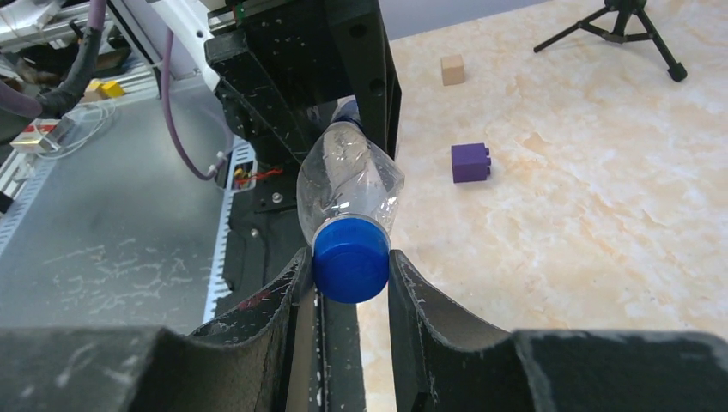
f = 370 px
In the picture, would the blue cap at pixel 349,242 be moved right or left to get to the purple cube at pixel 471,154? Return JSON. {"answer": "right"}
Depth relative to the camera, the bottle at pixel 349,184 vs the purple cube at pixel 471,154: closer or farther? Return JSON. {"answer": "closer"}
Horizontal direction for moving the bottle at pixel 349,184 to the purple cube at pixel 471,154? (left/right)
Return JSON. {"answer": "right"}
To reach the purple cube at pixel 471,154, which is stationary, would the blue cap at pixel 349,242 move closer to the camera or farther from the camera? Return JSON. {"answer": "farther"}
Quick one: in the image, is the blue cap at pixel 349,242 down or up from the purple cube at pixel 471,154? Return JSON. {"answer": "down"}
